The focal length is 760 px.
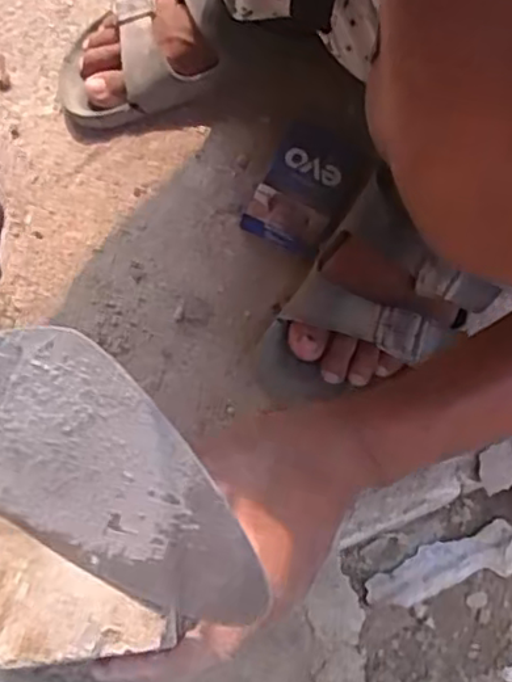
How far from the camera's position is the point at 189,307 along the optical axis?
54.6 centimetres

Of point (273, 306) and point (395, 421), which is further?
point (273, 306)

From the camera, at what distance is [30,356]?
25.3cm

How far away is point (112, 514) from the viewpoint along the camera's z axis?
0.271 metres

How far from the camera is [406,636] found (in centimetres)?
53.5

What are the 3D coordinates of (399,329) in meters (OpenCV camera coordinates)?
(0.095, -0.008, 0.495)

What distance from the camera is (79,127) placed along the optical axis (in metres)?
0.582

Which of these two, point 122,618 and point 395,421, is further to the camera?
point 395,421

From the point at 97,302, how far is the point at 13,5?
290 millimetres

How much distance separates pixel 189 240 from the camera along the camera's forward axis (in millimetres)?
564

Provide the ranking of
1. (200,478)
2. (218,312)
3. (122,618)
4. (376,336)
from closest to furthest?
(200,478)
(122,618)
(376,336)
(218,312)

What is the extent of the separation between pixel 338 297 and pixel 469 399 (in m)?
0.176

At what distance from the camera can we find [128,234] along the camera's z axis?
566mm

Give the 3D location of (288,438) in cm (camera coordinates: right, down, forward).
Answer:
(1.5, 4.4, 34.8)

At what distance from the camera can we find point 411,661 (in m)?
0.530

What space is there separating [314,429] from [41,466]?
0.129m

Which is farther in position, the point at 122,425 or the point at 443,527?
the point at 443,527

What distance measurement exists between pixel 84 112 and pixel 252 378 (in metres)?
0.250

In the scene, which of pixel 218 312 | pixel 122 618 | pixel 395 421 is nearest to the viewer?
pixel 122 618

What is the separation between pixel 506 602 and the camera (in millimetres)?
545

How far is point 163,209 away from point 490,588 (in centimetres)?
36.7

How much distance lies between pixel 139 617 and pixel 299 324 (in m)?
0.263

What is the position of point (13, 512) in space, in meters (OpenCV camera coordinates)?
(-0.090, 0.063, 0.290)
